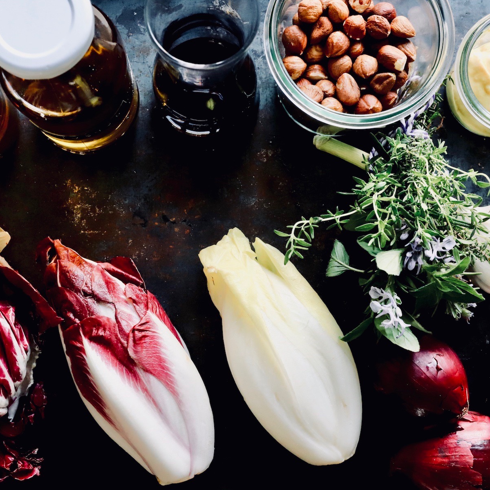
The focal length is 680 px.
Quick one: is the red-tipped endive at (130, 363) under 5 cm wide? no
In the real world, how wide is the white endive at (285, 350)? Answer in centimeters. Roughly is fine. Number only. 7
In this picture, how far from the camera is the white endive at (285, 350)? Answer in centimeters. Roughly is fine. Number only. 41
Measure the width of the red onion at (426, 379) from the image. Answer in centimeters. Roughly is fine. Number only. 6
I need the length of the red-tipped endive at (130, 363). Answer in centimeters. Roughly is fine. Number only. 16
